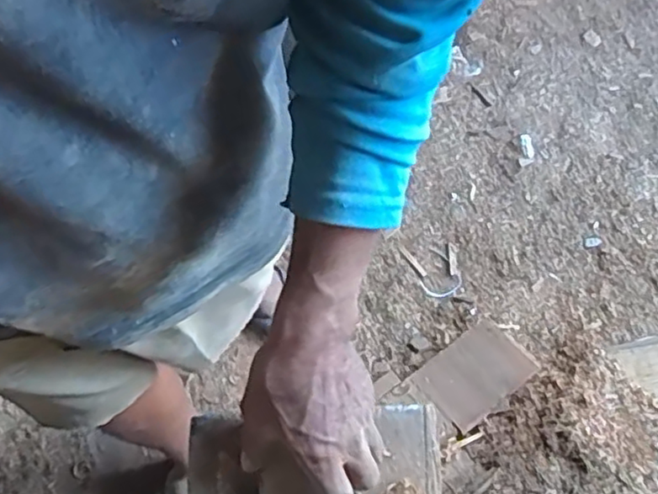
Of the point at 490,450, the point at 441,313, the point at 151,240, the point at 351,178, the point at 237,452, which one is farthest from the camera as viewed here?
the point at 441,313

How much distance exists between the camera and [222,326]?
27.97 inches

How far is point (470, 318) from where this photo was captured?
120.7 centimetres

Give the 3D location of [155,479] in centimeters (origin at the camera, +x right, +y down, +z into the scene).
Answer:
(-30.7, 41.2, 115.2)

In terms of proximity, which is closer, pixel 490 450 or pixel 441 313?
pixel 490 450

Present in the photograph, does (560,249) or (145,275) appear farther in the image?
(560,249)

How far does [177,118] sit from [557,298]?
1.030m

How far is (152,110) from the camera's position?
1.082ft

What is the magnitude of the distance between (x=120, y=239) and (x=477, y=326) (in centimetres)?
91.8

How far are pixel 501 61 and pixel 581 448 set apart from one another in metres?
0.818

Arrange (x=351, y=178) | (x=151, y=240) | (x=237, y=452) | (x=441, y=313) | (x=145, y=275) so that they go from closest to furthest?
(x=351, y=178), (x=151, y=240), (x=145, y=275), (x=237, y=452), (x=441, y=313)

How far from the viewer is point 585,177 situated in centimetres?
130.6

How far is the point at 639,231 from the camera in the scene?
1269 mm

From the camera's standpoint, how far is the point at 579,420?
1.052 metres

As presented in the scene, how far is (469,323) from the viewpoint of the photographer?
1202mm

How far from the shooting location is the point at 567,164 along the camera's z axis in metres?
1.310

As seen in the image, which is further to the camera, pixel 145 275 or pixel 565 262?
pixel 565 262

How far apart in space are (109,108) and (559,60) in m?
1.294

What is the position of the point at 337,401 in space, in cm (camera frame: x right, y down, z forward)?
(0.6, 10.5, 43.9)

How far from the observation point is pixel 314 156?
0.391m

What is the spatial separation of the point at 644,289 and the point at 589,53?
533mm

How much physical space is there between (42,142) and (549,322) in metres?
1.075

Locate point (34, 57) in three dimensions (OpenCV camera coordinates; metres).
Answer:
(-0.109, -0.070, 0.249)
